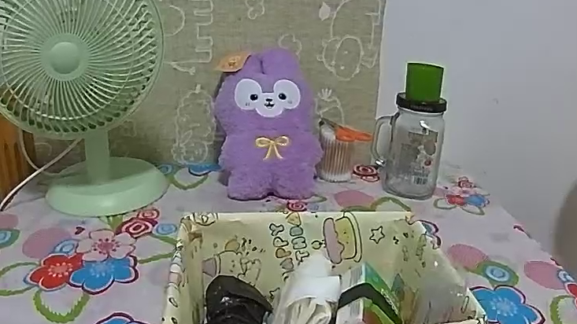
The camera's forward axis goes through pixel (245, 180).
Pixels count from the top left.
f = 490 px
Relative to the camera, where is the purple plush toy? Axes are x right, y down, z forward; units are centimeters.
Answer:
(1.4, -13.0, 64.1)
